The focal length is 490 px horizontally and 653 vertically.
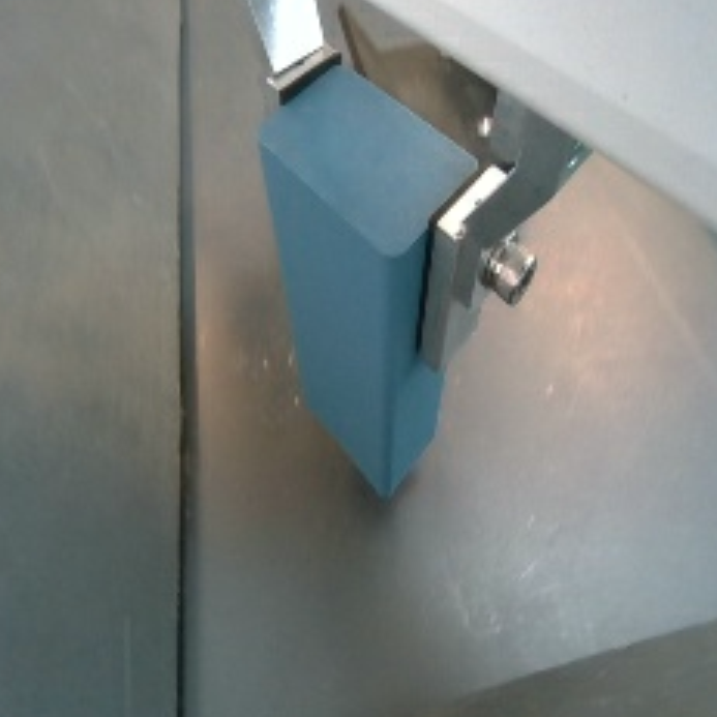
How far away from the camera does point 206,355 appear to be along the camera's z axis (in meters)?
0.250

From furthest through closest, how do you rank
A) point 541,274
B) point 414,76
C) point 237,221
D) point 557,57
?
1. point 414,76
2. point 237,221
3. point 541,274
4. point 557,57

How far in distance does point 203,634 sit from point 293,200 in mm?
136

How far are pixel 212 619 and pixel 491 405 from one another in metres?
0.141

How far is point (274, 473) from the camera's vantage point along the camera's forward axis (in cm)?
21.8

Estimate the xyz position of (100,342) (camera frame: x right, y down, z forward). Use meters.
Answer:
(-0.113, -0.005, 0.209)

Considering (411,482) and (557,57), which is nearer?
(557,57)

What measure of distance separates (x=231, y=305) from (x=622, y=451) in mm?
200

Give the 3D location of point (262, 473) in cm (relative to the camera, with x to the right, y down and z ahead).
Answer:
(-4.4, 3.9, 21.8)

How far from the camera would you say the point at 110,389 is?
203 millimetres

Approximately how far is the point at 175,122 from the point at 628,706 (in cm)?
33.6

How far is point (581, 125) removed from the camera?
0.222ft

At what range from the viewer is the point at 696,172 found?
0.060 meters

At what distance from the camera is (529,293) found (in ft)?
0.849

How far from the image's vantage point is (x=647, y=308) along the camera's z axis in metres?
0.250

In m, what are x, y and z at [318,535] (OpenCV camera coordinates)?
(-0.017, 0.056, 0.204)

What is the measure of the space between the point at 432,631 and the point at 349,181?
134 millimetres

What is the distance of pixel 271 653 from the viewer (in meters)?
0.184

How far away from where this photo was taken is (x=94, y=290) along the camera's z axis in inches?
8.64

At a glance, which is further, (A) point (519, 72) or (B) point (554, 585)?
(B) point (554, 585)

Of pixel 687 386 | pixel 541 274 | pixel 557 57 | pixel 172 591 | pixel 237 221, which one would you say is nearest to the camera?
pixel 557 57

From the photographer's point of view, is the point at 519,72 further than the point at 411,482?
No

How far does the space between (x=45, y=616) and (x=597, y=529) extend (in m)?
0.205
